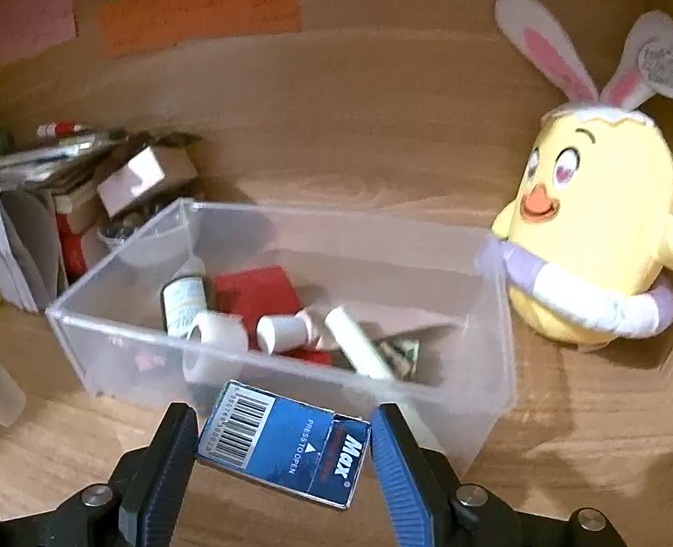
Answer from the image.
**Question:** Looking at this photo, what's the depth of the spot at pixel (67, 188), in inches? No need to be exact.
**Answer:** 13 inches.

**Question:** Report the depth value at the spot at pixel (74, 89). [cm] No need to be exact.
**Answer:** 37 centimeters.

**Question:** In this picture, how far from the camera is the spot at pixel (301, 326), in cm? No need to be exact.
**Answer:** 24 centimeters.

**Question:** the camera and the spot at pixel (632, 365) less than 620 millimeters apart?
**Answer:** Yes.

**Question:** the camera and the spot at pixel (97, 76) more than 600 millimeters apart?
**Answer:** No.

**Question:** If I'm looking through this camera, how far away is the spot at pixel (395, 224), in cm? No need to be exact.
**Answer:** 30 centimeters.

